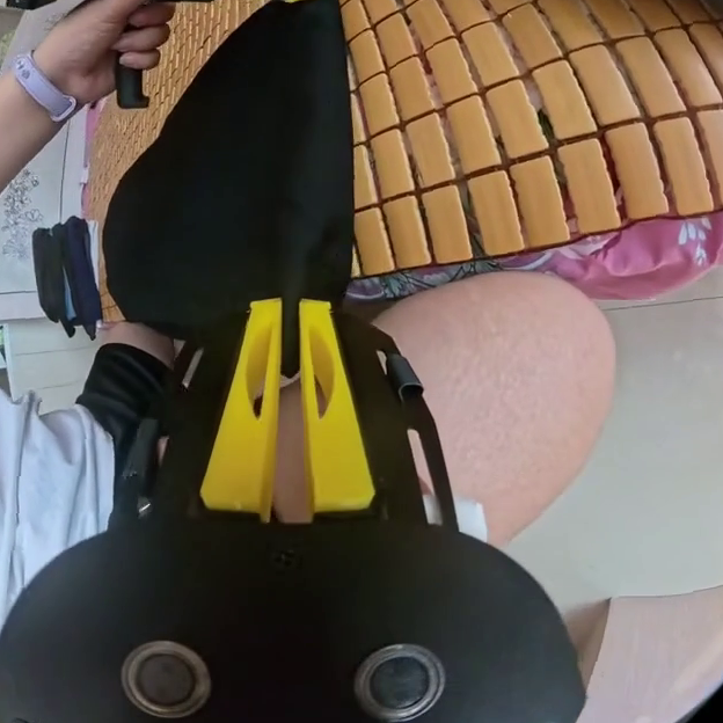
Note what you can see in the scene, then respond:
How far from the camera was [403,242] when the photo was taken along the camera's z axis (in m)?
0.18

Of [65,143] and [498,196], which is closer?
[498,196]

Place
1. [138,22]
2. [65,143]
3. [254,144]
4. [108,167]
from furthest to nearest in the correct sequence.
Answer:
[65,143]
[108,167]
[254,144]
[138,22]

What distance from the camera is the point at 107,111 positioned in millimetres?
628

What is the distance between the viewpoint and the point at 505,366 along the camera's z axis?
137mm

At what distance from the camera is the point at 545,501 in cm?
14.1

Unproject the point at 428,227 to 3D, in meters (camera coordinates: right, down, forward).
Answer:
(0.039, -0.071, 0.167)

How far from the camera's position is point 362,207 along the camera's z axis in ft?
0.60

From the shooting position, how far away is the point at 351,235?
18.7 cm

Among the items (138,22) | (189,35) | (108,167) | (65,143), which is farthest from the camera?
(65,143)

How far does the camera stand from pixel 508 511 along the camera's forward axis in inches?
5.28

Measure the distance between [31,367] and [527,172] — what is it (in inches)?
68.13

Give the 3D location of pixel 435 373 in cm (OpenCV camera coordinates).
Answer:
(3.2, 0.6, 14.4)

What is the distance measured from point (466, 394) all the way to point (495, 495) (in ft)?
0.15

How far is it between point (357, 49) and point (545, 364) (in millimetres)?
216

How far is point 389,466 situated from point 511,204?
13.1cm

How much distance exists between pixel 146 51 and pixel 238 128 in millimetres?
94

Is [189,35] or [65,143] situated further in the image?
[65,143]

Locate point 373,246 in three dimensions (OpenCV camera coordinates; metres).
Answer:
(0.009, -0.068, 0.188)

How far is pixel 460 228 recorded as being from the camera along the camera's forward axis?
154mm

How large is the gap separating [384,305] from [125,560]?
21.3 centimetres

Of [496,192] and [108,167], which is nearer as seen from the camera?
[496,192]

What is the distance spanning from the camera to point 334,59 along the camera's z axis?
148mm
